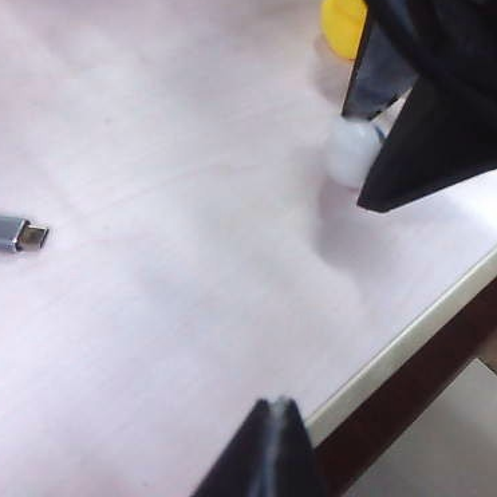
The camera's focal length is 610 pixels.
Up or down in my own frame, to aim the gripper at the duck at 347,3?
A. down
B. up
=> B
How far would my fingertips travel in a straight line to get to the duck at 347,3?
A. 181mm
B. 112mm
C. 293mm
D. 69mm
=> A
